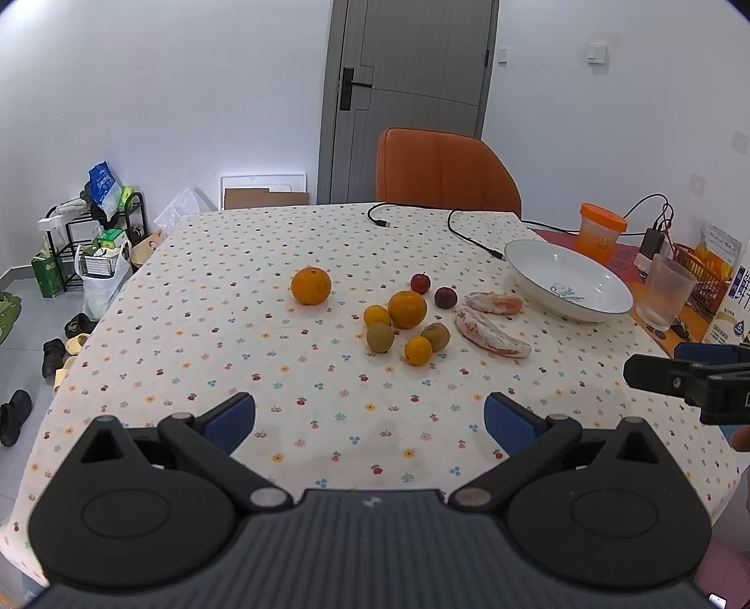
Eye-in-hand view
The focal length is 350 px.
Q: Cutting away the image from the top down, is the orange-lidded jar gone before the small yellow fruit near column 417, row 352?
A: yes
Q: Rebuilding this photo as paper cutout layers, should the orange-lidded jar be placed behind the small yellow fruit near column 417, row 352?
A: yes
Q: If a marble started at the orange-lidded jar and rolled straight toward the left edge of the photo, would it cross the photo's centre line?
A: yes
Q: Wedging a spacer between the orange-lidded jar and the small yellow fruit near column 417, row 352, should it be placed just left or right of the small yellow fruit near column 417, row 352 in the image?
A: right
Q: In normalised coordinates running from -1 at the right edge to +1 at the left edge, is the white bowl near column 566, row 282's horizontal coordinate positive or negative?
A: negative
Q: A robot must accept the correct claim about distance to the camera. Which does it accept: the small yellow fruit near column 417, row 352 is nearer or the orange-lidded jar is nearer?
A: the small yellow fruit is nearer
